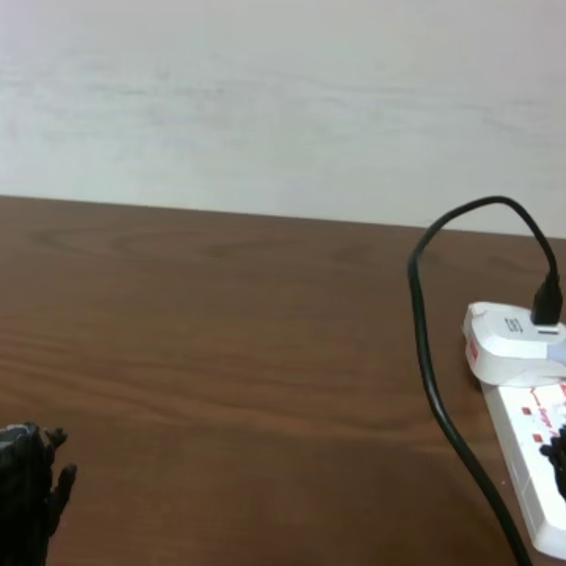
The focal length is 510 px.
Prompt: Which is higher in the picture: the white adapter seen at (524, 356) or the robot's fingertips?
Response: the white adapter seen at (524, 356)

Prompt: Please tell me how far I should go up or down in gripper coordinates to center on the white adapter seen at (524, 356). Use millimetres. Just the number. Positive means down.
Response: 104

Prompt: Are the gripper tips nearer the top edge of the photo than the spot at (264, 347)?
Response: no

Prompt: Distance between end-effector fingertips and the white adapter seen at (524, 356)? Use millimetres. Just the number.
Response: 266

